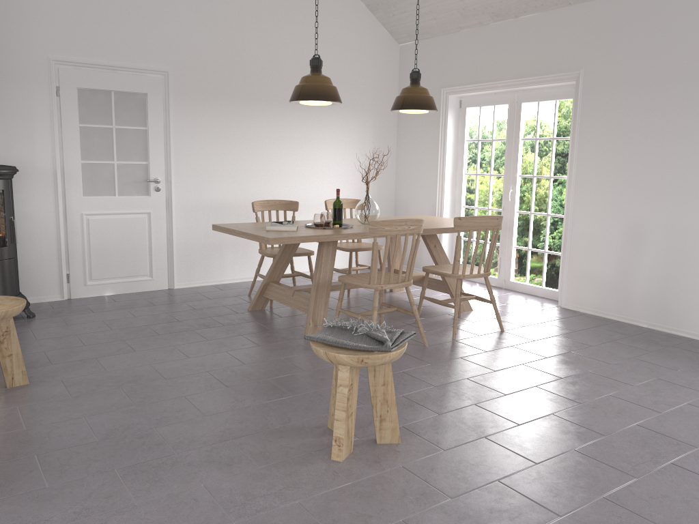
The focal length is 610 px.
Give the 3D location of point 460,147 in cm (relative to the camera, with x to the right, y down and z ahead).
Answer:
(123, -126, 669)

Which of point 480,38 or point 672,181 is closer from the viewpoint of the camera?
point 672,181

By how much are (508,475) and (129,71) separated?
4738mm

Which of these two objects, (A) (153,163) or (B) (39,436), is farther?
(A) (153,163)

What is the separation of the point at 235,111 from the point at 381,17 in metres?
2.07

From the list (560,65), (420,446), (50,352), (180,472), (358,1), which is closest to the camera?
(180,472)

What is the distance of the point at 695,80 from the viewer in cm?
443

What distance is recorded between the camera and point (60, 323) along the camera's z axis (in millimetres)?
4620

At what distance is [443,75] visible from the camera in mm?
6547

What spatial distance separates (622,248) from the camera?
4997 millimetres

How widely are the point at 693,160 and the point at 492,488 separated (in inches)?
131

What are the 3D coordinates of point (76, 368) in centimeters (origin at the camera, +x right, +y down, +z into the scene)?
(-165, 64, 365)

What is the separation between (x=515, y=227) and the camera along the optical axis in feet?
20.2

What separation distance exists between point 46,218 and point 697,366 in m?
5.16

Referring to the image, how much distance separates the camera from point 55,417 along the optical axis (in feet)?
9.68

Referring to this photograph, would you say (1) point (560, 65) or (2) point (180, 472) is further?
(1) point (560, 65)

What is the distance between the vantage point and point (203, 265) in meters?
6.10

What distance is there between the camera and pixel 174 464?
2524 millimetres

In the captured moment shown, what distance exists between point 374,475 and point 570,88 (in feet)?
14.3

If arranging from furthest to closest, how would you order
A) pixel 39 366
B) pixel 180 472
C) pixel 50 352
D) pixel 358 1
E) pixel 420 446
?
pixel 358 1, pixel 50 352, pixel 39 366, pixel 420 446, pixel 180 472

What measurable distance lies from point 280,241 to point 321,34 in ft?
10.9

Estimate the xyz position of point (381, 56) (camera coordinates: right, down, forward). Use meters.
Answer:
(0.37, -2.37, 6.97)

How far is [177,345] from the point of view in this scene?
4.14m
